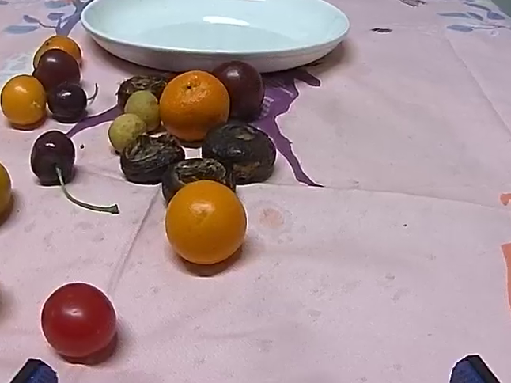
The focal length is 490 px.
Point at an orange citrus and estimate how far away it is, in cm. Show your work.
Location: (206, 224)
Opposite edges: (206, 180), (206, 264)
Span in pixels = 264 - 180 = 84 px
Actual span: about 3.8 cm
Distance = focal length * actual span / span in pixels = 490 * 3.8 / 84 = 22.2 cm
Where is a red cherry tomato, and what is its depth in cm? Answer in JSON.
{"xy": [79, 320], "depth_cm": 17.0}
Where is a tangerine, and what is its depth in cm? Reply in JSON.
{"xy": [22, 99], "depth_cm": 30.5}
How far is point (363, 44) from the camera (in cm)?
46.7
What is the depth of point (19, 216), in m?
0.243
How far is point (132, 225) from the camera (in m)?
0.242
